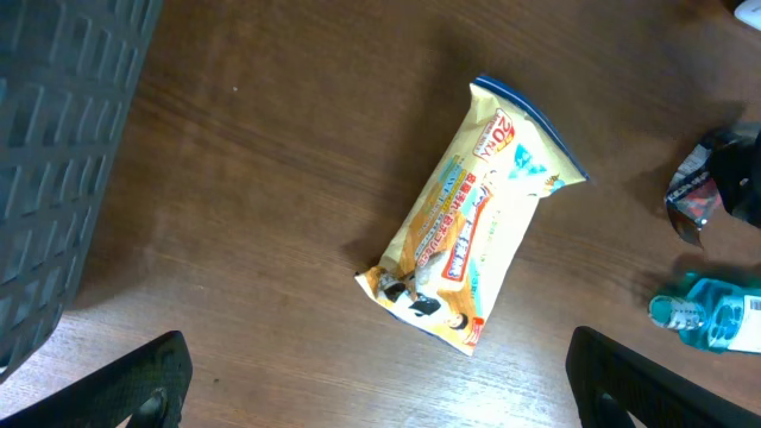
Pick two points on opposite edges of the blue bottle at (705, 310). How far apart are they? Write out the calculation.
True size ~ 7.0 cm
Edges: (705, 278), (705, 350)
Apparent size = 350 - 278 = 72 px
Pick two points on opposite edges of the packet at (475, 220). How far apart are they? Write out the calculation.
True size ~ 19.7 cm
Edges: (413, 324), (540, 112)
Apparent size = sqrt((540 - 413)**2 + (324 - 112)**2) = 247 px
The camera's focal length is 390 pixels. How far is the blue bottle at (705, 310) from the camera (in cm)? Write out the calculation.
Depth = focal length * true size / apparent size = 390 * 7.0 / 72 = 37.9 cm
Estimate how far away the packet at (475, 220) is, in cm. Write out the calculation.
Depth = focal length * true size / apparent size = 390 * 19.7 / 247 = 31.1 cm
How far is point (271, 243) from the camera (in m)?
0.327
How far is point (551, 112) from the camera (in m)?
0.351
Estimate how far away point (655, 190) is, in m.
0.381
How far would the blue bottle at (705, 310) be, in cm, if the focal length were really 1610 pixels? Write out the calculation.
Depth = focal length * true size / apparent size = 1610 * 7.0 / 72 = 156.5 cm
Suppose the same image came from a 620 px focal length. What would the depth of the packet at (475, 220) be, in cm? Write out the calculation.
Depth = focal length * true size / apparent size = 620 * 19.7 / 247 = 49.4 cm
